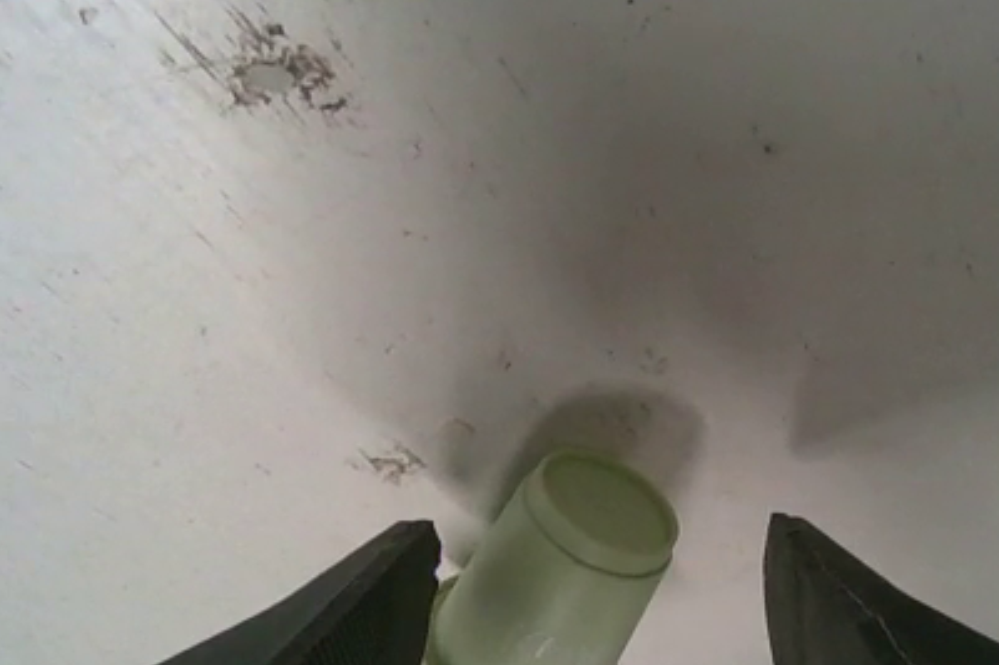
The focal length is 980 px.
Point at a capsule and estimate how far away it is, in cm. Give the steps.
Pixel: (544, 621)
Opposite edges: (465, 568), (633, 631)
Size in the image = √((633 - 465)² + (631 - 568)²) = 179 px
Physical size ≈ 2.8 cm
Distance = focal length · physical size / size in the image = 980 · 2.8 / 179 = 15.3 cm
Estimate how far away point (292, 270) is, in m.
0.126
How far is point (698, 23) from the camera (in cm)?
10.8
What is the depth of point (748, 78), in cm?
11.4
